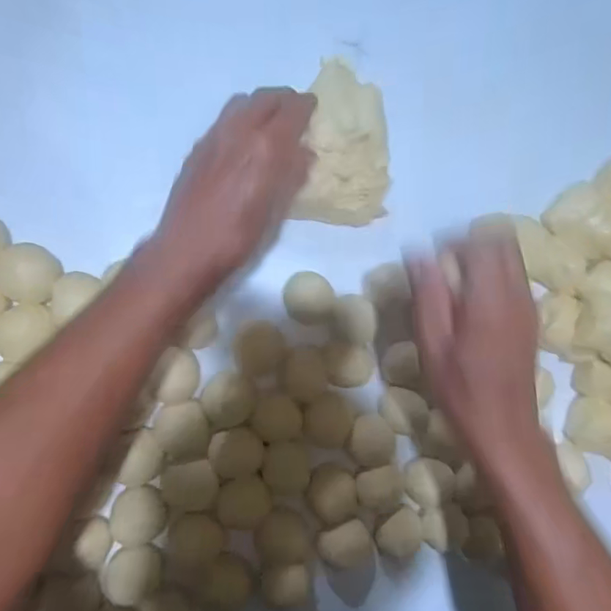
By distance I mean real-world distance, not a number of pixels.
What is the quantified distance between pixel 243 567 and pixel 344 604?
0.371 feet

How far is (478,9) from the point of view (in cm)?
69.8

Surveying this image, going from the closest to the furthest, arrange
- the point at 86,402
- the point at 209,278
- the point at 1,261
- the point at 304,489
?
the point at 86,402, the point at 209,278, the point at 1,261, the point at 304,489

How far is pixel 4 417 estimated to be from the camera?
27.1 cm

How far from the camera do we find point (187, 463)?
0.464 meters

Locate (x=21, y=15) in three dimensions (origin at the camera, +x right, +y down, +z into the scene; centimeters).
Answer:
(-25.0, -25.5, 44.6)

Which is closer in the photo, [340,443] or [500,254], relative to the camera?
[500,254]

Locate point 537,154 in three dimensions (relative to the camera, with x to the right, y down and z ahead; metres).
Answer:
(0.353, -0.231, 0.771)

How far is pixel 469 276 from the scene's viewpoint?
303 mm

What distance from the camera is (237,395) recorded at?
458 mm

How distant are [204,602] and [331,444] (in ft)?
0.595

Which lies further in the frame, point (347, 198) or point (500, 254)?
point (347, 198)

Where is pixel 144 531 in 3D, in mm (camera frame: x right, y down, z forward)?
(-141, 198, 442)

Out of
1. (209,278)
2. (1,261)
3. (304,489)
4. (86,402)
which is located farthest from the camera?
(304,489)

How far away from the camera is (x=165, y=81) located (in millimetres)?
528

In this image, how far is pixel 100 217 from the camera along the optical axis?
502mm

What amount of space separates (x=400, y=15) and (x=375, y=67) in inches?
2.89

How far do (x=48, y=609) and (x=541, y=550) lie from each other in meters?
0.409

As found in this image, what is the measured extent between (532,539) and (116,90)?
1.705 feet

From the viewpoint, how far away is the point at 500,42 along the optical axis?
0.714m

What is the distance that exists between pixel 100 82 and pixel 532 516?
515mm

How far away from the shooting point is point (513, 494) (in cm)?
30.7

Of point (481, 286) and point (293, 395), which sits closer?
point (481, 286)
